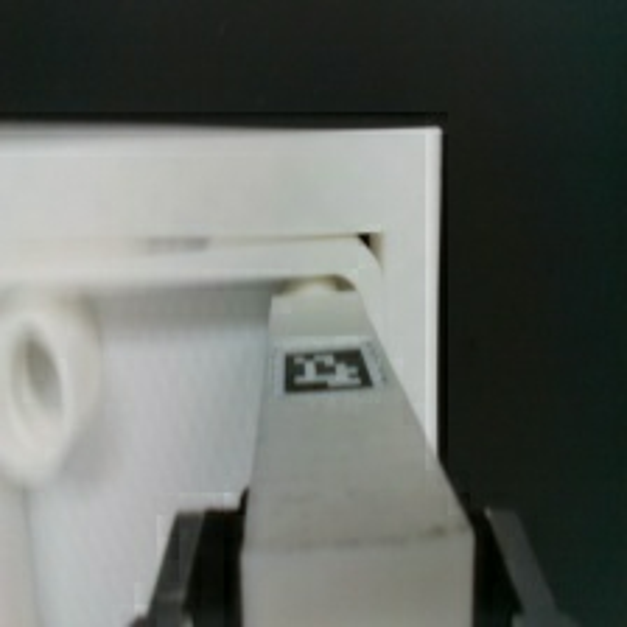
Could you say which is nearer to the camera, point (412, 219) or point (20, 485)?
point (412, 219)

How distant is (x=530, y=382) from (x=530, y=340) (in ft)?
0.036

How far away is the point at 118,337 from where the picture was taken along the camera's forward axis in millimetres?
183

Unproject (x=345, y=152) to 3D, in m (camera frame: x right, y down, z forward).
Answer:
(0.010, -0.031, 0.157)

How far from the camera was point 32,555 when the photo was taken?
0.619 feet

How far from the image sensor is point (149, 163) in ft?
0.498

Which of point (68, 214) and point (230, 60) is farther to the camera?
point (230, 60)

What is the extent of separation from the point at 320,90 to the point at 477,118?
6.7cm

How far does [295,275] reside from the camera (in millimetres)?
163

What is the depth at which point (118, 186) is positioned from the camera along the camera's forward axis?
0.499ft

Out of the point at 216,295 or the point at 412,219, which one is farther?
the point at 216,295

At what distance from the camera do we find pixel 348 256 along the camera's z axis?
16.0 cm

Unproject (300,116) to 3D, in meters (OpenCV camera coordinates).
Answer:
(-0.007, -0.044, 0.181)

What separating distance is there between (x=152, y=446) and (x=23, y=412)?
0.047 m

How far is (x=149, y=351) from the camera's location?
0.605 ft

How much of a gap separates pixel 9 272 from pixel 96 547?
2.95 inches

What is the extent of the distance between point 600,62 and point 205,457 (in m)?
0.194

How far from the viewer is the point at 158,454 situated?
0.189 m

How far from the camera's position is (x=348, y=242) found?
0.524 feet

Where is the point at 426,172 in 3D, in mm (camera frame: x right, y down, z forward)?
(39, -28, 160)

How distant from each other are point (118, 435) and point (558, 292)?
19.4 centimetres
